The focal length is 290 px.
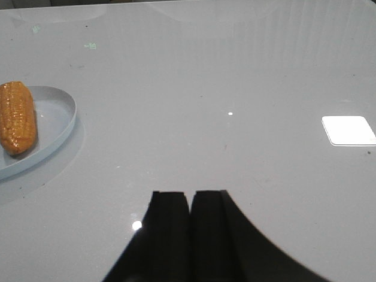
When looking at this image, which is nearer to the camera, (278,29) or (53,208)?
(53,208)

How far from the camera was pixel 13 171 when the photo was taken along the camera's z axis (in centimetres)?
32.5

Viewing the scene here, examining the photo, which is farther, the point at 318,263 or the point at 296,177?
the point at 296,177

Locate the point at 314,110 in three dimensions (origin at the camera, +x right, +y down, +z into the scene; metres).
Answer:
(0.163, -0.039, 0.382)

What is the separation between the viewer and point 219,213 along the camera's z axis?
0.09m

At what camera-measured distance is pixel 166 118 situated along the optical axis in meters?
0.39

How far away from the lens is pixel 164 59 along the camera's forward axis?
0.53m

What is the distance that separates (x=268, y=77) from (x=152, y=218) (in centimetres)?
40.7

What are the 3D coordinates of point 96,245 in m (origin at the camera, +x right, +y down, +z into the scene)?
(-0.078, 0.090, 0.257)

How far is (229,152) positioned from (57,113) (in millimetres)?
251

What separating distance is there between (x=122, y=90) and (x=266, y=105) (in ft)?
0.71

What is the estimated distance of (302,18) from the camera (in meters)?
0.64

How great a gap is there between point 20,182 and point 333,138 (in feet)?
1.15

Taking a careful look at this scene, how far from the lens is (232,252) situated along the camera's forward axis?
76 millimetres

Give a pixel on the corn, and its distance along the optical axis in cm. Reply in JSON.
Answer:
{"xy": [16, 117], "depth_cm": 34.7}

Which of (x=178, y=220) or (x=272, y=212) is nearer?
(x=178, y=220)

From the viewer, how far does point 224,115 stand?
0.39 m

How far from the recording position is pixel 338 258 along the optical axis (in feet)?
0.77
